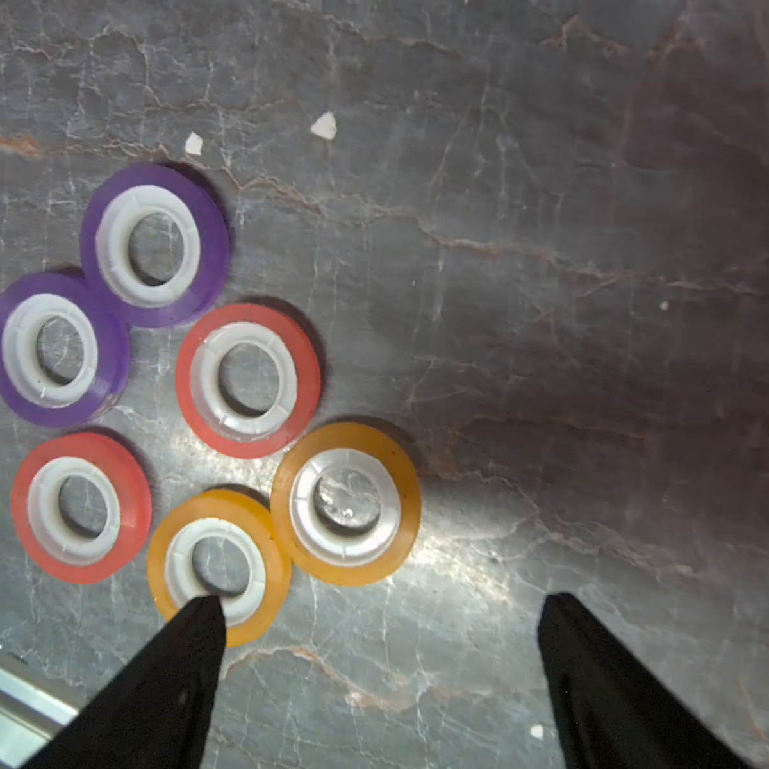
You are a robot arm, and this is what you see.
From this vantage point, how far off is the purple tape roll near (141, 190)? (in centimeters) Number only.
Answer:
15.3
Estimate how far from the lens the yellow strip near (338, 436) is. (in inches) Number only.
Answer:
6.2
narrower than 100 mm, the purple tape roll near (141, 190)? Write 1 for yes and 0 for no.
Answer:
1
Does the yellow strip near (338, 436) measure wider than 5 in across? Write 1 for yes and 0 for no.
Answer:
0
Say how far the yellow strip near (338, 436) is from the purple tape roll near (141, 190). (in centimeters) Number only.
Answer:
10.7
